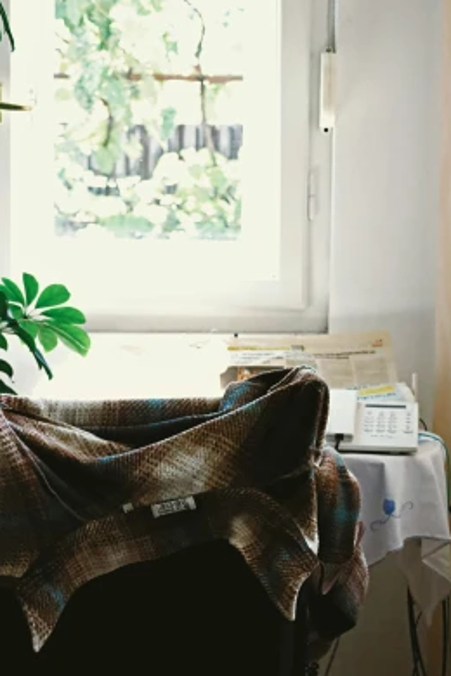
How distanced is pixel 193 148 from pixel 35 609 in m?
1.55

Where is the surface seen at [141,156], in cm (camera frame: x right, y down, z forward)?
(-17, -37, 310)

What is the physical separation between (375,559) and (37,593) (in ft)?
2.18

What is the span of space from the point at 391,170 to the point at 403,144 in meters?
0.05

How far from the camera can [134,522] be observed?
5.77 ft

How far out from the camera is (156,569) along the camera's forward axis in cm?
178

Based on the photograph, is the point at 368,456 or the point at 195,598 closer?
the point at 195,598

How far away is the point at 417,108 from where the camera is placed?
2.90 m

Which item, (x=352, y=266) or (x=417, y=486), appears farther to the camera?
(x=352, y=266)

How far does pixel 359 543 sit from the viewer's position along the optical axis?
6.23 ft

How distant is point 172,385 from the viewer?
277 cm

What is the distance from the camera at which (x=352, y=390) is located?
249cm

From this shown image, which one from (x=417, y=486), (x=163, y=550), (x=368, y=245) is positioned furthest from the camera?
(x=368, y=245)

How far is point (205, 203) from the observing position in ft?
10.2

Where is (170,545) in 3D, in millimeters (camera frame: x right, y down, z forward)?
(-65, 247, 1759)

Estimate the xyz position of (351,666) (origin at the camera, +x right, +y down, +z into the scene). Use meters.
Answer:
(0.25, 0.66, 2.95)

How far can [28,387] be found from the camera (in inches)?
115

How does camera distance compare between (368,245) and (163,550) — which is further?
(368,245)

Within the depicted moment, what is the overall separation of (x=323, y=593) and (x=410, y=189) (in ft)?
3.96

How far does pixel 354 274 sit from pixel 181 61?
0.58 meters

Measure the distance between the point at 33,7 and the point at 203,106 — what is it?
15.6 inches

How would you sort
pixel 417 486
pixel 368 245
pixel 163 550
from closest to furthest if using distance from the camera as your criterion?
pixel 163 550
pixel 417 486
pixel 368 245

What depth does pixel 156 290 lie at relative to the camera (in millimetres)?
2996
